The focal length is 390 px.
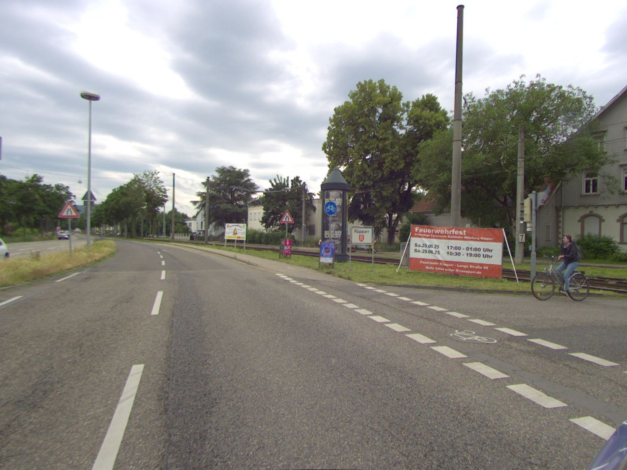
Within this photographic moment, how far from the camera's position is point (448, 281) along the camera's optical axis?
40.4 feet

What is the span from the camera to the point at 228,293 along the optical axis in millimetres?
9852

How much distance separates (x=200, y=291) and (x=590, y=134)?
3397cm

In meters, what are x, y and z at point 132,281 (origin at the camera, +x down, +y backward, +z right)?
(1.39, -12.22, -5.60)

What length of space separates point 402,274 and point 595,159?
22.8 metres

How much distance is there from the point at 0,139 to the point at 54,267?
5431 mm

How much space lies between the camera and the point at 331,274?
14800mm

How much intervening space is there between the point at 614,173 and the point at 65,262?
40.7m

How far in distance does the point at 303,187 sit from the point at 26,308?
51.6 m

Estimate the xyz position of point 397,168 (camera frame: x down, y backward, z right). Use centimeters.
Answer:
(-801, -4815, 1050)

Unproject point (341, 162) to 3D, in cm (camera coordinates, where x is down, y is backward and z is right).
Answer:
(-934, -5189, 383)

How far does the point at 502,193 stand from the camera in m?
36.1

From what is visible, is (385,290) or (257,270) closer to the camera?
(385,290)

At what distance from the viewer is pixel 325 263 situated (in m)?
18.4

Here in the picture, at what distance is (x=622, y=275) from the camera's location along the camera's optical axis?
17.8m

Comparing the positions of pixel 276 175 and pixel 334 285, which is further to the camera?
pixel 276 175

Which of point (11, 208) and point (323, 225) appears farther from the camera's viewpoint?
point (11, 208)

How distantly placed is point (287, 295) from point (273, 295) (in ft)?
1.17

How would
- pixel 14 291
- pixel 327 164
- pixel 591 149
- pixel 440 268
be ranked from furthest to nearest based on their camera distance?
pixel 327 164
pixel 591 149
pixel 440 268
pixel 14 291

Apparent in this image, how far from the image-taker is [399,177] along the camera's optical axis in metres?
55.2

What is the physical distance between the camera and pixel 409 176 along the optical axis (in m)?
49.8

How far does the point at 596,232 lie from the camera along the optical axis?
34.6 m

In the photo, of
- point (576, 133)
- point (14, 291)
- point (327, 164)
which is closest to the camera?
point (14, 291)
